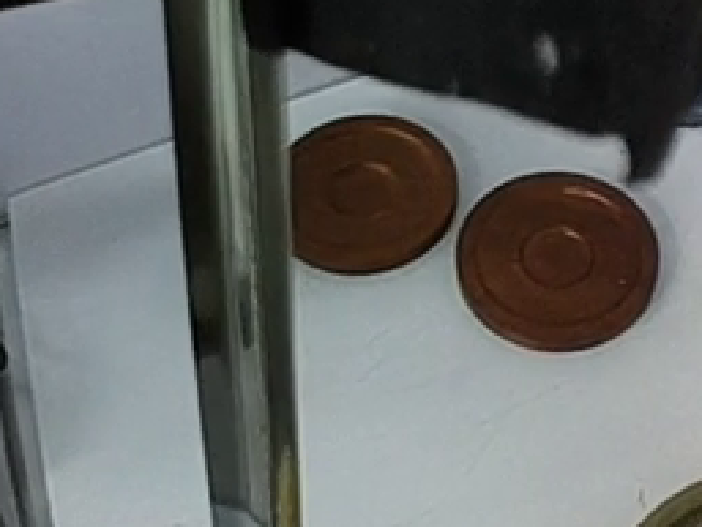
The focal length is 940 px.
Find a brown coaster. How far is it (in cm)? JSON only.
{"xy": [558, 249], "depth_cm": 49.0}
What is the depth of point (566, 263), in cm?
48.2
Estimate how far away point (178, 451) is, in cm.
45.7
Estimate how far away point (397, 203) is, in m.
0.53
